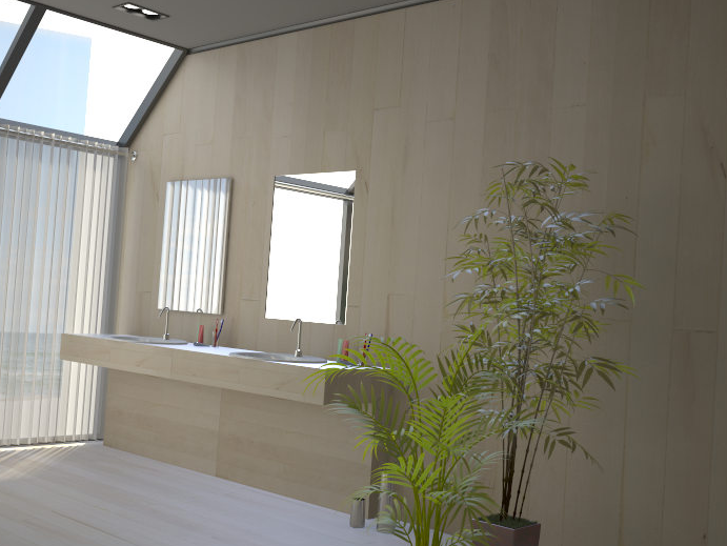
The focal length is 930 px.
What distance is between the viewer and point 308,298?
212 inches

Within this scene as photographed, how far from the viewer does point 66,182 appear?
20.2 ft

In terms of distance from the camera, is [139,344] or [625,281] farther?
[139,344]

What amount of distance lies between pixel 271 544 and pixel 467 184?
199 cm

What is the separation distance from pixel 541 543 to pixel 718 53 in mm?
2269

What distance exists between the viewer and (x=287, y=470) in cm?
521

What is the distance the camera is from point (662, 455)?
400 centimetres

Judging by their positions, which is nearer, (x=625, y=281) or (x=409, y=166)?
(x=625, y=281)

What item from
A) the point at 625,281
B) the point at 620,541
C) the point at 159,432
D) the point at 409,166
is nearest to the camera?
the point at 625,281

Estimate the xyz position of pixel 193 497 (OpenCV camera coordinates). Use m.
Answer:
(-0.92, 1.21, 4.99)

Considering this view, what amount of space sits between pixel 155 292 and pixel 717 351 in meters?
3.77

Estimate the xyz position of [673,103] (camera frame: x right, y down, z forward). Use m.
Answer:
(1.32, -0.72, 4.07)

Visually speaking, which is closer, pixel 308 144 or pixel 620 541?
pixel 620 541

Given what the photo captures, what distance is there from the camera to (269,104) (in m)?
5.71

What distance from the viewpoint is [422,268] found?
4.87m

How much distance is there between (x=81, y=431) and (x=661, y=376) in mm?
3987

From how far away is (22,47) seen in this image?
220 inches

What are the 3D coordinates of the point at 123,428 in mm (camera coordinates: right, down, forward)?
(-1630, 1059, 6235)

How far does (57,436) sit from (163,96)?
246 cm

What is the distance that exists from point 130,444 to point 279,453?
142cm

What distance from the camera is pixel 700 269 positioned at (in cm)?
395

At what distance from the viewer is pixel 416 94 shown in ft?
16.3

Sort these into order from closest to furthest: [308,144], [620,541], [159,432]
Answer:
[620,541], [308,144], [159,432]
